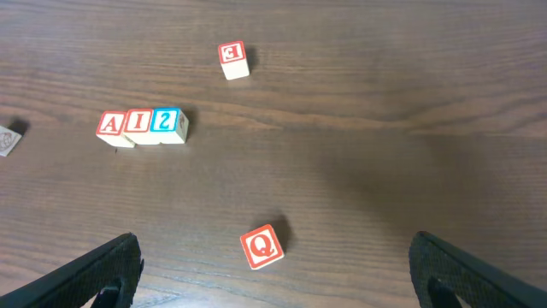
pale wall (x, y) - Not in the image.
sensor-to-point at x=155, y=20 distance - 40cm.
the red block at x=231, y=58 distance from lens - 32cm.
